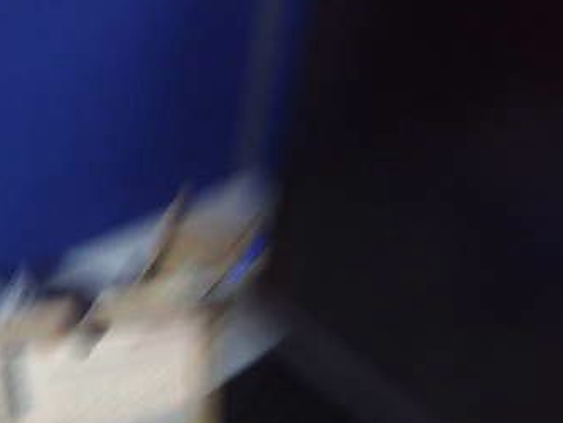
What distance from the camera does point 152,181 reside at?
0.817 meters

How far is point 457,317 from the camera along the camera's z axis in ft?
1.544

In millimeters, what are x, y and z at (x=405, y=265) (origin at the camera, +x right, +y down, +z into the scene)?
(77, 34, 482)

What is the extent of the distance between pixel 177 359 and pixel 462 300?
243 millimetres

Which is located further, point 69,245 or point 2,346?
point 69,245

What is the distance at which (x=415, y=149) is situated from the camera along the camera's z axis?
442 millimetres

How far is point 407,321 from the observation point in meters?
0.500

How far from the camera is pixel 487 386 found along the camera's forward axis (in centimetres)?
47.8

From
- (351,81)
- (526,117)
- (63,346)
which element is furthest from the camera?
(63,346)

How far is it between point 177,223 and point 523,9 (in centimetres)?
53.8

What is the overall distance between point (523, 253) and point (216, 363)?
0.365 m

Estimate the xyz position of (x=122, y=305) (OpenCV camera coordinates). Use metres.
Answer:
(-0.121, 0.071, 0.572)

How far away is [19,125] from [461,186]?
1.309ft

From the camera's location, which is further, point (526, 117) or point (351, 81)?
point (351, 81)

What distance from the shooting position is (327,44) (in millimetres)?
456

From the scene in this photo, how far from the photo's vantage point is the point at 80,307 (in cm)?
56.4

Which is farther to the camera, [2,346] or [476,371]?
[2,346]

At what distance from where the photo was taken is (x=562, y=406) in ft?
1.467

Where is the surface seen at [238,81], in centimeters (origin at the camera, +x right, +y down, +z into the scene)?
(-4.6, -13.6, 82.1)

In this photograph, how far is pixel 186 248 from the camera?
80.9 cm

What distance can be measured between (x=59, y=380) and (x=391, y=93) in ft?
1.073

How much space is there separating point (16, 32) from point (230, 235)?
32.2 cm

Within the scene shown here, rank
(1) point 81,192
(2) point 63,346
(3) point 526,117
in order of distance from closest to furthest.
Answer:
(3) point 526,117 → (2) point 63,346 → (1) point 81,192
